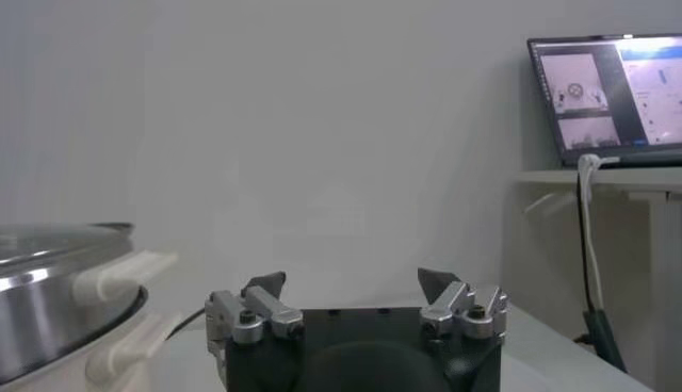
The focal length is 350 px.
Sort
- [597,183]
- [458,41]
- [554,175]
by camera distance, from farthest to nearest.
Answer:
1. [458,41]
2. [554,175]
3. [597,183]

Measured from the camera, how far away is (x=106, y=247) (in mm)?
286

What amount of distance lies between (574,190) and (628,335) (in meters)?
0.353

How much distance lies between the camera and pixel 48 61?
554 mm

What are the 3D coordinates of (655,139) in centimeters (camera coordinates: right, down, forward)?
(56.4, -11.4, 62.7)

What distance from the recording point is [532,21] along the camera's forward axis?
2.185 ft

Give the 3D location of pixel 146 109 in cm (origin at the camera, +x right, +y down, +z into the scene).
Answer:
(-32.8, -15.5, 58.0)

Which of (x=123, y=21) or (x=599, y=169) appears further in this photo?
(x=123, y=21)

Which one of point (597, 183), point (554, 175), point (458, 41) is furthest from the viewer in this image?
point (458, 41)

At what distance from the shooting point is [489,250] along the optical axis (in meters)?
0.687

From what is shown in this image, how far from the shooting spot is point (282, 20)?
599 millimetres

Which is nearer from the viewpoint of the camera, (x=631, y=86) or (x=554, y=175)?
(x=554, y=175)

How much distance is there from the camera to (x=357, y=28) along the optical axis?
24.34 inches

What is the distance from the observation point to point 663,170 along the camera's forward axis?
0.403 m

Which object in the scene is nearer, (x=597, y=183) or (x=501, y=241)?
(x=597, y=183)

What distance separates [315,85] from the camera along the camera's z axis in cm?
61.6

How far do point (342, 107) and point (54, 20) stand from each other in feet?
1.562

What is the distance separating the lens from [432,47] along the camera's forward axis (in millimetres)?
641

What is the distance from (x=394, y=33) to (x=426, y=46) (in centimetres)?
6.4

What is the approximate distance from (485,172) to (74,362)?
65.4 centimetres

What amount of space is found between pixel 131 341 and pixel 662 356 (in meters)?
0.701

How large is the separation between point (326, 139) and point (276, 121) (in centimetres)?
9.2

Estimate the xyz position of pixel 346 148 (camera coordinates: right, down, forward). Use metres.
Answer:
(0.006, -0.096, 0.632)
